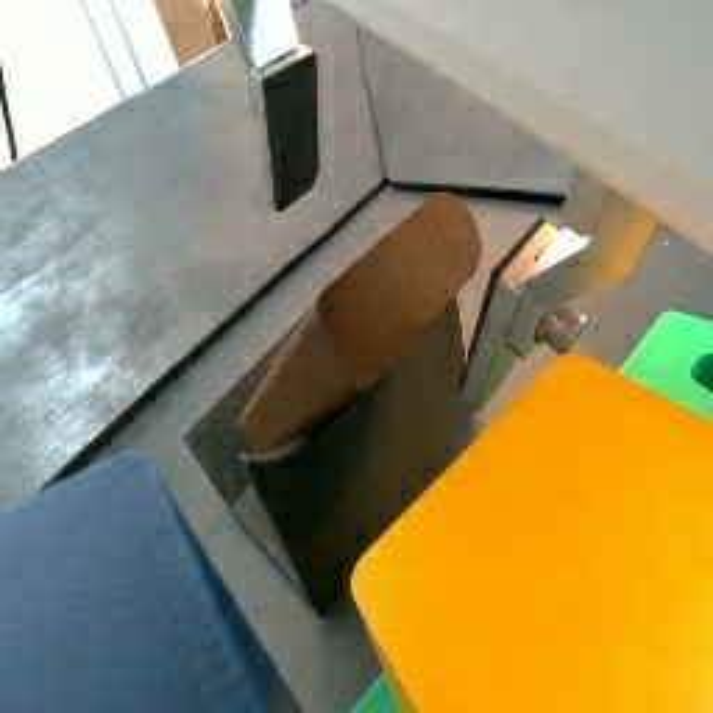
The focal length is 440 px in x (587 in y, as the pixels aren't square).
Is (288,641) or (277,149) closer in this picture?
(277,149)

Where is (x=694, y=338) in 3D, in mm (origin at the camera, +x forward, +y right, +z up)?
(154, 124, 6)

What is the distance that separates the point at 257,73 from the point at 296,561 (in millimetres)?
137

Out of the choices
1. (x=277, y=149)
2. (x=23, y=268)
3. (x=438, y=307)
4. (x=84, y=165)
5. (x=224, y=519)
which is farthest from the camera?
(x=84, y=165)

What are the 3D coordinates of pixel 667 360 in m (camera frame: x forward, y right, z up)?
(0.152, 0.112, 0.000)

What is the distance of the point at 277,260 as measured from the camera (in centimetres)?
41.6

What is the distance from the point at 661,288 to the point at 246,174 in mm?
355

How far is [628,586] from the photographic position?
6.4cm

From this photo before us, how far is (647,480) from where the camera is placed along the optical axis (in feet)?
0.239

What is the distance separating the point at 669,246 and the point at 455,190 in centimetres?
18.9

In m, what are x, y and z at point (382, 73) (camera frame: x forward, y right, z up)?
(0.481, 0.039, 0.238)

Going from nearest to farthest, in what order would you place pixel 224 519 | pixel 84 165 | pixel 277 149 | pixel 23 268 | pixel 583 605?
1. pixel 583 605
2. pixel 277 149
3. pixel 224 519
4. pixel 23 268
5. pixel 84 165

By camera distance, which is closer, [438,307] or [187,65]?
[438,307]

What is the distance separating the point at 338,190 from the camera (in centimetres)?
45.8

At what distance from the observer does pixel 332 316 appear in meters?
0.118

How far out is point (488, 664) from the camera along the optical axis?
0.064 metres

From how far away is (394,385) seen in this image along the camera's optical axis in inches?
7.60

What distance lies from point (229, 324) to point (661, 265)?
32.2cm

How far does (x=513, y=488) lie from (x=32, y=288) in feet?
1.294

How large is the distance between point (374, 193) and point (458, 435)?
29.7 cm

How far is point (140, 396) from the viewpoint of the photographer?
345 millimetres

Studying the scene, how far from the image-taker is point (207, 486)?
0.883ft

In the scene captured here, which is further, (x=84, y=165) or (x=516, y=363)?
(x=84, y=165)
